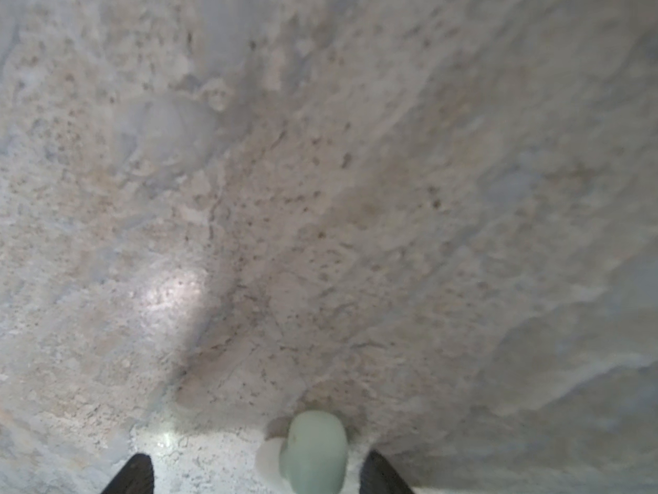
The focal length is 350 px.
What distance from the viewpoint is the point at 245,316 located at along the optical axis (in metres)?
0.079

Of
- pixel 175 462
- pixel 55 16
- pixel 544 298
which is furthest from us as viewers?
pixel 175 462

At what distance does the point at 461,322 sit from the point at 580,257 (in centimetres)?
2.2

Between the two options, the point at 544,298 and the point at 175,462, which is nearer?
the point at 544,298

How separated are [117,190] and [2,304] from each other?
0.166 feet

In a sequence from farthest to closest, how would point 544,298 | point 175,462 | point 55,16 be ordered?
point 175,462 → point 544,298 → point 55,16

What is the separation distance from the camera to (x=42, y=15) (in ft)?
0.184

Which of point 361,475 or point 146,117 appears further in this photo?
point 361,475

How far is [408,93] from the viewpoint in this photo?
64 mm

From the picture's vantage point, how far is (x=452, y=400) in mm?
87

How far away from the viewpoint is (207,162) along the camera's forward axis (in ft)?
0.218

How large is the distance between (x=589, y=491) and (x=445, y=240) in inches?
2.85

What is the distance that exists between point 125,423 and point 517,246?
4.23 inches

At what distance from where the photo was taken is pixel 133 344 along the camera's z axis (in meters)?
0.082

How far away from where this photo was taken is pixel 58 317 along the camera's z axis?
3.11 inches

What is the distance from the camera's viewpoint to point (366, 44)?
6.1 cm

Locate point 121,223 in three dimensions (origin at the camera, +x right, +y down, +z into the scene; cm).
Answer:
(-4.6, -0.5, 7.0)

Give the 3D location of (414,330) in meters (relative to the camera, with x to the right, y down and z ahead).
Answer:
(0.017, 0.017, 0.080)

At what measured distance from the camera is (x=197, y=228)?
71 mm

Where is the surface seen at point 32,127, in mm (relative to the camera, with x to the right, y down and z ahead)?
(-61, -23, 63)

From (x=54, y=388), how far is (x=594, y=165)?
13.4cm

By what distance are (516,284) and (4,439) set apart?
15.8 centimetres
